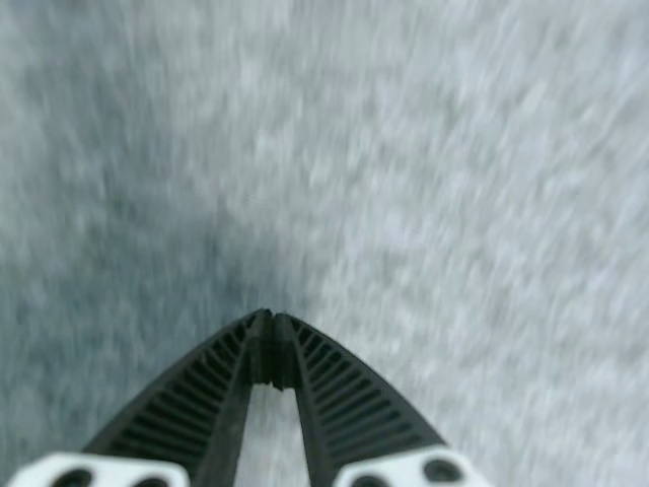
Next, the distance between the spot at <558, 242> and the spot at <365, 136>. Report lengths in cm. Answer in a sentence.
Between the spot at <558, 242> and the spot at <365, 136>, the distance is 6.4 centimetres.
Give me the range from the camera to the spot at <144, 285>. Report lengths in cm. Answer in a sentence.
The range from the camera to the spot at <144, 285> is 12.9 centimetres.
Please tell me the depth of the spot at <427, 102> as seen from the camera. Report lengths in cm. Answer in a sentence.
The distance between the camera and the spot at <427, 102> comes out to 13.4 centimetres.
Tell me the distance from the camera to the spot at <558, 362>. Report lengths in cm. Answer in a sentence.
The spot at <558, 362> appears at a camera distance of 13.3 centimetres.
